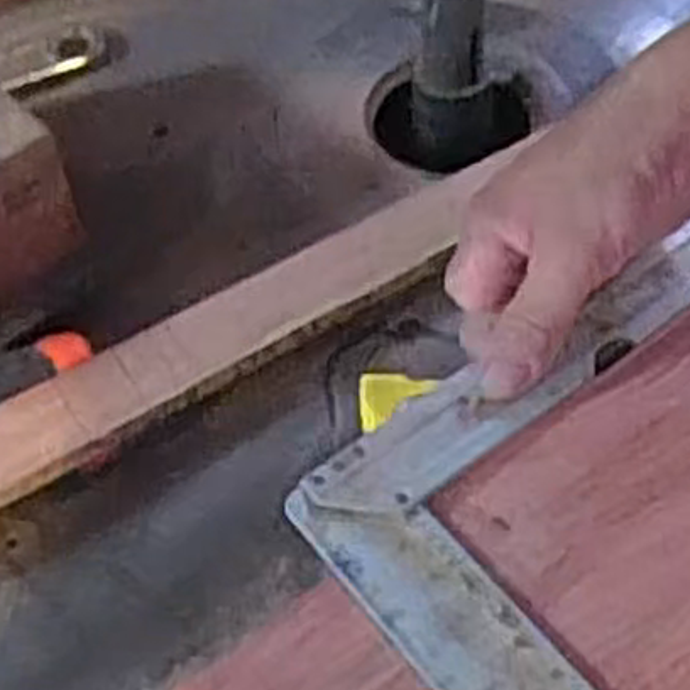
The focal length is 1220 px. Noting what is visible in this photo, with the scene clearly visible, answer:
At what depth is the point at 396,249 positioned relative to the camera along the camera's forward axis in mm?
627

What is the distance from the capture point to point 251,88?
745 mm

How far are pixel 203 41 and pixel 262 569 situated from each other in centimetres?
35.9

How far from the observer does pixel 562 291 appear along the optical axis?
47.2 cm

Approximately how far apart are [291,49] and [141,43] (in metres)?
0.096

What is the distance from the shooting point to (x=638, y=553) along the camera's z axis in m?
0.447

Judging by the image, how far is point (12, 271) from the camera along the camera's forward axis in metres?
0.623

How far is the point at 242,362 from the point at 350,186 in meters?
0.154

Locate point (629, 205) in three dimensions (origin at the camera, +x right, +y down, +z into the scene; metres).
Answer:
(0.107, -0.053, 0.457)

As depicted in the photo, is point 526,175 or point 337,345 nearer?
point 526,175

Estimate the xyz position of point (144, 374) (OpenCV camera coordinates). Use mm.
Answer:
(-96, 13, 589)

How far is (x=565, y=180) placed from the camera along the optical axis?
46.2 centimetres

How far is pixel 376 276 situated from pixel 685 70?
8.35 inches

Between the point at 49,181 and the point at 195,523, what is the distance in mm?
186

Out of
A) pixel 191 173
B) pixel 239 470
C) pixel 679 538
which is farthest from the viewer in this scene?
pixel 191 173

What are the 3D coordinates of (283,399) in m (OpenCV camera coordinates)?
(-0.031, 0.026, 0.608)

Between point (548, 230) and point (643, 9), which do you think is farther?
point (643, 9)

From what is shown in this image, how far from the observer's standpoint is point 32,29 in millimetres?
763

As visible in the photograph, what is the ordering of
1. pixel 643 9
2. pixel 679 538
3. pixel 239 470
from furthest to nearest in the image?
pixel 643 9 > pixel 239 470 > pixel 679 538

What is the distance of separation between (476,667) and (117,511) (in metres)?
0.221

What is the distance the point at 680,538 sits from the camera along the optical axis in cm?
45.1

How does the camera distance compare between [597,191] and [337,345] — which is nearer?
[597,191]

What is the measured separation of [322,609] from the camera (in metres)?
0.443
